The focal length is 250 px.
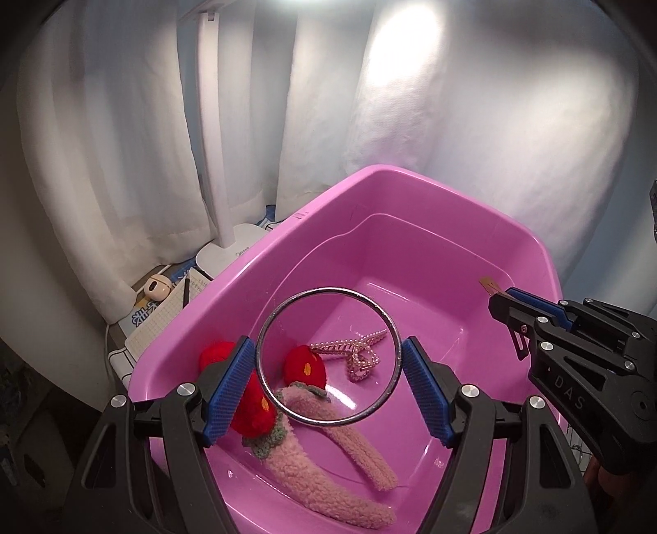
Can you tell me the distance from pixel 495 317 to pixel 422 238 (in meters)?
0.192

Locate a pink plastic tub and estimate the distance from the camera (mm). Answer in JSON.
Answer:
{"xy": [415, 185], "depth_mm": 283}

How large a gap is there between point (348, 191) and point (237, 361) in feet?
0.641

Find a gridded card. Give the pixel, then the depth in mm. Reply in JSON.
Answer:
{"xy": [164, 316], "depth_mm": 323}

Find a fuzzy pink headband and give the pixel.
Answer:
(308, 478)

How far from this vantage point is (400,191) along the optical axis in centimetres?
29.6

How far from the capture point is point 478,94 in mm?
218

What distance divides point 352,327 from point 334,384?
8.8 cm

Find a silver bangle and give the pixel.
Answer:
(387, 391)

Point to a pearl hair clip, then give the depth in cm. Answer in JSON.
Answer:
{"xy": [357, 349], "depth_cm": 28.8}

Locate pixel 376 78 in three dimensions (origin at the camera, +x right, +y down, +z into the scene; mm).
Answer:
(52, -217, 212)

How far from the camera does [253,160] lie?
0.384 meters

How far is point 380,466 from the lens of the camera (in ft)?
0.648

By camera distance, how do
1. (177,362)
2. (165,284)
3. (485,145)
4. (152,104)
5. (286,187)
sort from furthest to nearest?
(286,187) → (165,284) → (485,145) → (152,104) → (177,362)

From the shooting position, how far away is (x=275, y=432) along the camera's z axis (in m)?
0.136

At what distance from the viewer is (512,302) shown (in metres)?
0.126

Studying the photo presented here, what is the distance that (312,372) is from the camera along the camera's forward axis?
25.7cm

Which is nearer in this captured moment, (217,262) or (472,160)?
(472,160)

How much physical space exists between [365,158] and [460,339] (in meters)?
0.293

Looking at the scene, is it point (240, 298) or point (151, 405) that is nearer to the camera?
point (151, 405)

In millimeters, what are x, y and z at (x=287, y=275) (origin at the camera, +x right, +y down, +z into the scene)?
(-35, 0, 207)

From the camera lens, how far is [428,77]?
0.622 ft
